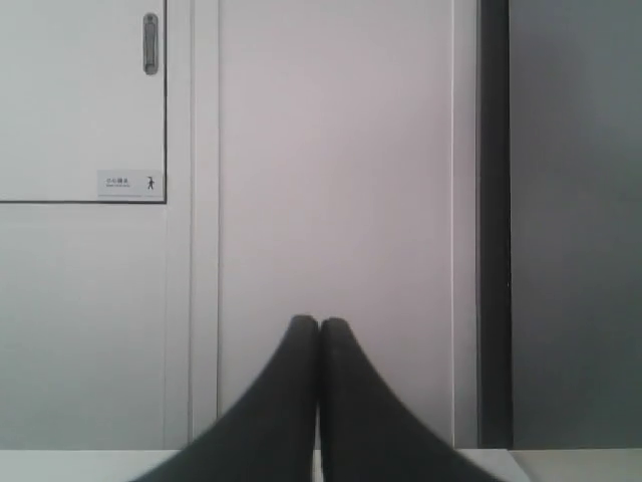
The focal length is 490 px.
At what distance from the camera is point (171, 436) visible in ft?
2.518

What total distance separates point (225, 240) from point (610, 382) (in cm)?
56.9

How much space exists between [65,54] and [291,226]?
1.300ft

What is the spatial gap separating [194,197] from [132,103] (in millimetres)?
155

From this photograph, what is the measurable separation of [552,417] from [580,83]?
0.475 meters

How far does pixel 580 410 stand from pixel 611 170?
13.40 inches

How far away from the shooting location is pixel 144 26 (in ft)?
2.268

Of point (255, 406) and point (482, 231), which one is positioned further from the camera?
point (482, 231)

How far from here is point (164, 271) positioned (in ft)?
2.425

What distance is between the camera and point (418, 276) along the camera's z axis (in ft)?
2.491

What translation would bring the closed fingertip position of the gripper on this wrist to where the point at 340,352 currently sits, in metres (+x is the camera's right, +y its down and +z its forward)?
(0.005, -0.006, -0.024)

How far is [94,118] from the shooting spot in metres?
0.704

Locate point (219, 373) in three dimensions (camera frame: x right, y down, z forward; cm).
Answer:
(-15.3, 23.5, 75.6)

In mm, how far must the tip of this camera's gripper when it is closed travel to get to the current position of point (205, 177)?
634

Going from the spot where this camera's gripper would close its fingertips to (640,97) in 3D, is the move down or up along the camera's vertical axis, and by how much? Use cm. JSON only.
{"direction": "up", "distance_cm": 17.4}

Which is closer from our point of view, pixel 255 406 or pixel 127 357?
pixel 255 406

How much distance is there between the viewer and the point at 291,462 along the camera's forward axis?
0.064 metres

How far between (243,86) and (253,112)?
0.039 m

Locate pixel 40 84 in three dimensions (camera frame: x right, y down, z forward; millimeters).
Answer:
(-390, -187, 699)

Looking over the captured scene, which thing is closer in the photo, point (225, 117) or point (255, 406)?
point (255, 406)

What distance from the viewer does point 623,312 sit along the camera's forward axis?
0.643m

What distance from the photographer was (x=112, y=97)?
2.304 ft

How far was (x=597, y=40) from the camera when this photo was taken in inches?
24.38

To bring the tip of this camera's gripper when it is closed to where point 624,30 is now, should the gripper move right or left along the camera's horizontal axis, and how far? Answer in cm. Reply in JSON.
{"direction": "right", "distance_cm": 36.3}

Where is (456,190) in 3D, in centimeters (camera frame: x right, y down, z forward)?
(20.7, -4.3, 74.8)
